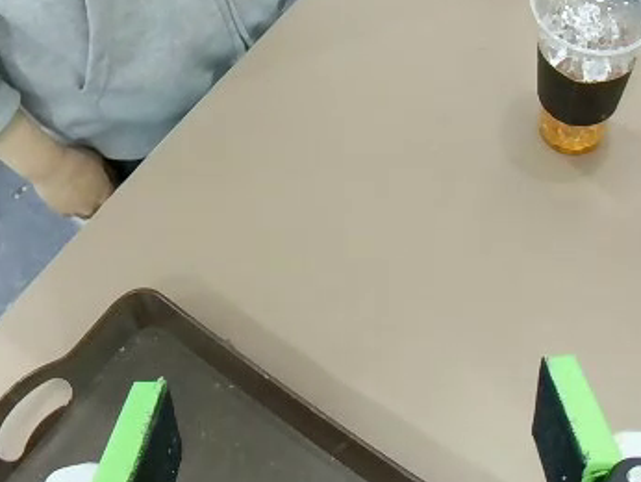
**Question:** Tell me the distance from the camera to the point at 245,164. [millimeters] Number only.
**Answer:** 588

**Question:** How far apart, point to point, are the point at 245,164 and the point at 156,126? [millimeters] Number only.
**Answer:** 170

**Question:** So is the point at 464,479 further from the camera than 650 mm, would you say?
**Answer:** No

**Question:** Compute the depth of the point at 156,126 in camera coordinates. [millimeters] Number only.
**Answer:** 704

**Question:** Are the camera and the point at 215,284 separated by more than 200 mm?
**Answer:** Yes

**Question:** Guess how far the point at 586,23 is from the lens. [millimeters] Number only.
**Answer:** 402

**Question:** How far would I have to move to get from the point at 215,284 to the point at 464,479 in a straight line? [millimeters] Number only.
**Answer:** 245

